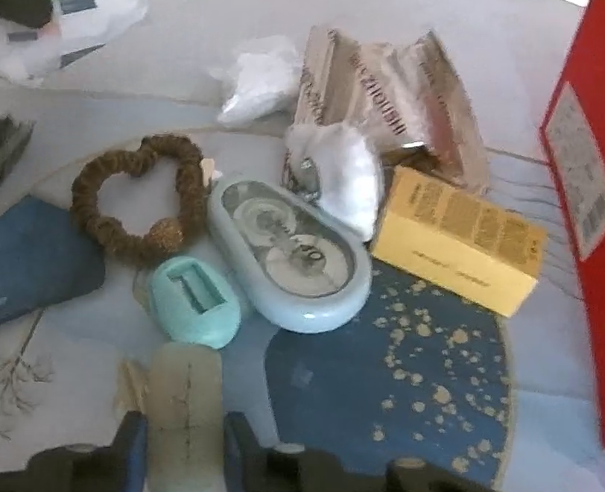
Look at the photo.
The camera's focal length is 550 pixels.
Check whether the distance from the camera to the surface at (x=162, y=61) is below 100 mm. Return a boolean.
false
I'd like the distance from the camera to the surface at (x=11, y=436). Answer in mm. Leave out the unit.
176
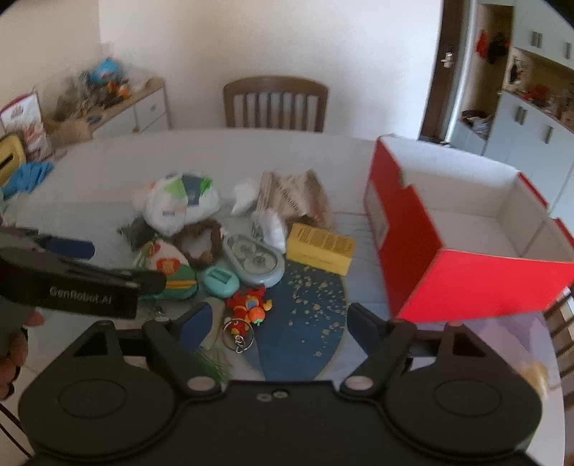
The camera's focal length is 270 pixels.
Check whether the distance from the camera to the surface at (x=234, y=231) is below 400 mm. Return a boolean.
true
I'd like the distance from the camera to the surface at (x=158, y=236). Answer in mm. Leave out the unit.
317
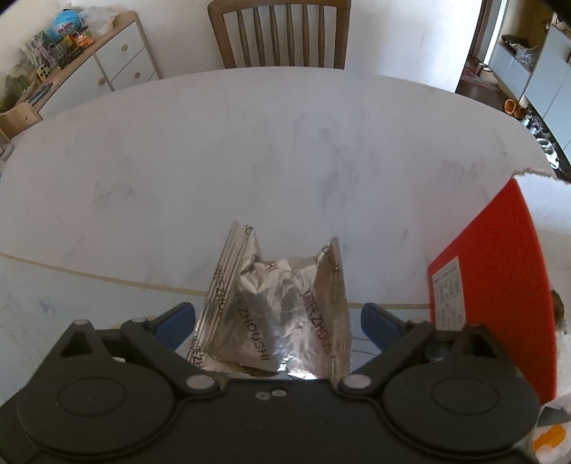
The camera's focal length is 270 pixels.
Check whether the distance from the camera to the surface at (x=226, y=301) is below 300 mm. Return a boolean.
true
I'd like the distance from the camera to the surface at (x=100, y=361). Answer in mm. Leave out the unit.
54
